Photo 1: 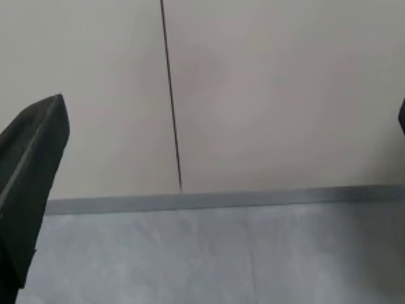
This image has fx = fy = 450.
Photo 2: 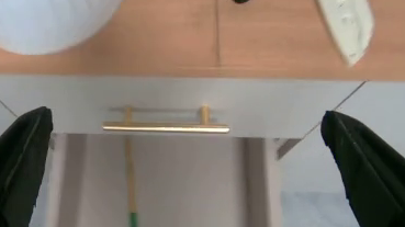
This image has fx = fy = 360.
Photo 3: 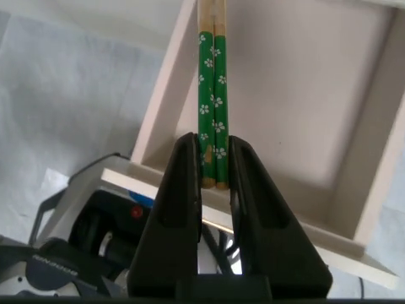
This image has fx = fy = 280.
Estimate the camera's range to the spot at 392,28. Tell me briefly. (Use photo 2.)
It's roughly 14.4 inches from the lens.
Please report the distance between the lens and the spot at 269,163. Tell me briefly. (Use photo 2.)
23.2 inches, roughly.
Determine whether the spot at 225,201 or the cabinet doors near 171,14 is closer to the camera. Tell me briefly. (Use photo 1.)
That would be the cabinet doors near 171,14.
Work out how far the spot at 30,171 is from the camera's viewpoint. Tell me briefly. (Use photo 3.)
Somewhere near 42.2 inches.
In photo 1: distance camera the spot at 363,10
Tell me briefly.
I'd estimate 22.3 inches.
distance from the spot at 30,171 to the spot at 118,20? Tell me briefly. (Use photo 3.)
30.9 inches
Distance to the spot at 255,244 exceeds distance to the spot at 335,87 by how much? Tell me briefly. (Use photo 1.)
The spot at 255,244 is farther by 7.5 inches.
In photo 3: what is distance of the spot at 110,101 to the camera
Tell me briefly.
39.1 inches, roughly.
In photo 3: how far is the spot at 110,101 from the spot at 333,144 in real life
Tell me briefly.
About 30.3 inches apart.
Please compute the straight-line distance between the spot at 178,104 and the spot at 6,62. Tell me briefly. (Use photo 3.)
37.1 inches or so.
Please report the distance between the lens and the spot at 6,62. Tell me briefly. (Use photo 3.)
About 41.3 inches.
